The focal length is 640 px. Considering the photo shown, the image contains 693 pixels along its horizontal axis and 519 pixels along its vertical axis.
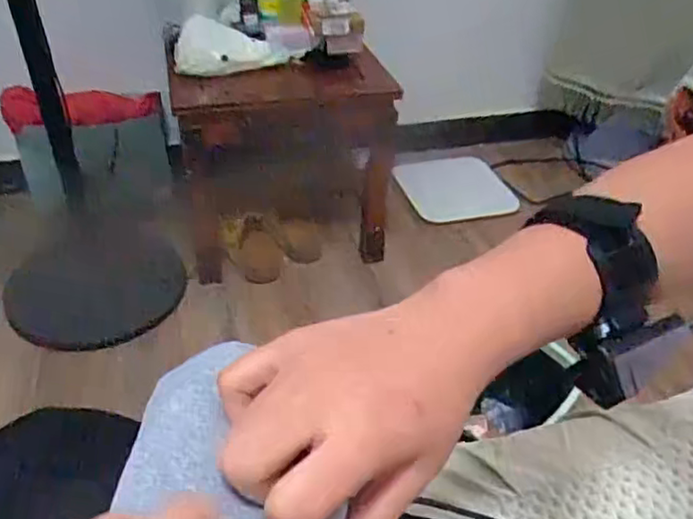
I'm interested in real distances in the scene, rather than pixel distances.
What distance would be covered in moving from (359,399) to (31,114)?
1457mm

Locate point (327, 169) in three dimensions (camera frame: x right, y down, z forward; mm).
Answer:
(-45, -212, 1517)

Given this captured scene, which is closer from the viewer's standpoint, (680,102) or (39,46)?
(39,46)

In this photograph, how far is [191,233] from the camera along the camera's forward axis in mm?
1492

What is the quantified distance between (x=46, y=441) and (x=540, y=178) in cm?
178.8

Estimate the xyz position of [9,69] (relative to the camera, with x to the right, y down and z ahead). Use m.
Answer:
(-0.706, -0.398, 1.308)

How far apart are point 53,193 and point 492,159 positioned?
127.4 centimetres

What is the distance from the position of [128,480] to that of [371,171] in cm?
140.9

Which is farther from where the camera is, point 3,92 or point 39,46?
point 3,92

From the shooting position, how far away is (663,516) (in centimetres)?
51.6

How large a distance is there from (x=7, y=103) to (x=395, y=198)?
0.954 metres

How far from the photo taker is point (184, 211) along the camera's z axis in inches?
57.41

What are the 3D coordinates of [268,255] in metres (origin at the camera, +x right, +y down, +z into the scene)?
(-0.193, -0.010, 1.586)

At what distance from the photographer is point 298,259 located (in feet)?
5.214

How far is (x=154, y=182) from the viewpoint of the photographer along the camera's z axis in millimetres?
1455

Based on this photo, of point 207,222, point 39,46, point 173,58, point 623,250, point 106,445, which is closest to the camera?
point 623,250

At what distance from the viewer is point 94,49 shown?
1.415 m

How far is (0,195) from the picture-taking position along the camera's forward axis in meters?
1.601

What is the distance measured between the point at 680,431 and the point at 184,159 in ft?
3.434

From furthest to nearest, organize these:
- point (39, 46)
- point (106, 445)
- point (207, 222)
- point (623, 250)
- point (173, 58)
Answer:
point (207, 222) > point (173, 58) > point (39, 46) > point (106, 445) > point (623, 250)

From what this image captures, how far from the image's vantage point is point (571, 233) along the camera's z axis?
34.6cm

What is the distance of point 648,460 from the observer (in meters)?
0.555

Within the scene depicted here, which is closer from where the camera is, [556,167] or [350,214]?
[350,214]
